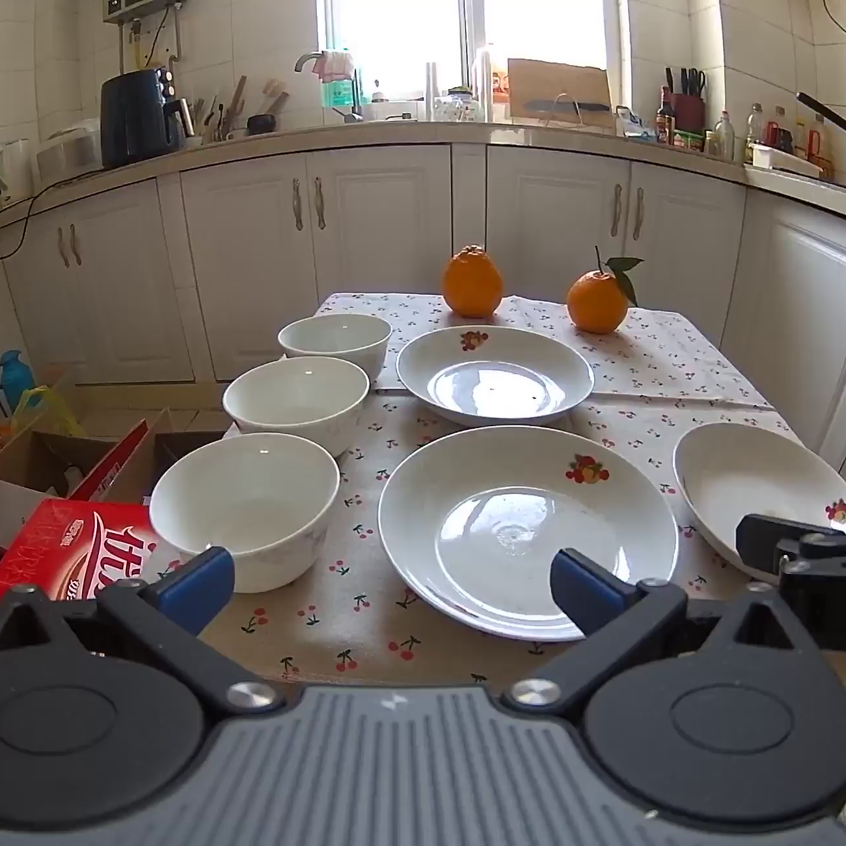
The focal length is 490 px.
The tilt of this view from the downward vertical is 57 deg.
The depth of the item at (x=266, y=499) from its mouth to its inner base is 0.044 meters.
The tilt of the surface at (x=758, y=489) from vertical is 86 deg.
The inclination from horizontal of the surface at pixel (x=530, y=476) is 27 deg.
